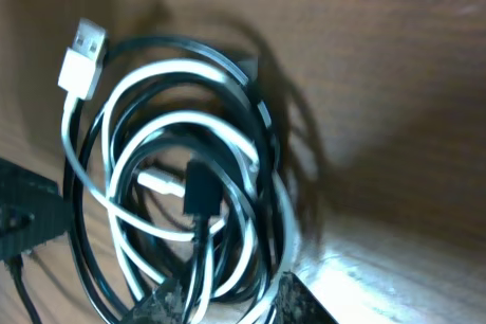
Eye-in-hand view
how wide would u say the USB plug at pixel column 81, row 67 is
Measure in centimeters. approx. 1.7cm
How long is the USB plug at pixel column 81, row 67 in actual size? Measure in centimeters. approx. 3.2cm
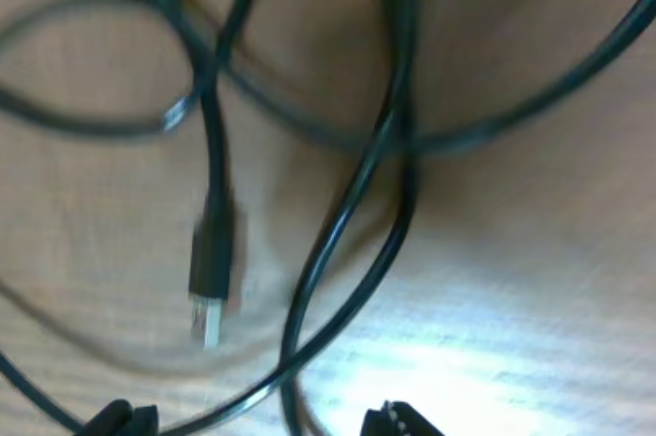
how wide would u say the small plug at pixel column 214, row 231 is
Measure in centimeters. approx. 1.2cm
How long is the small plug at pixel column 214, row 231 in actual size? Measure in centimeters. approx. 4.6cm
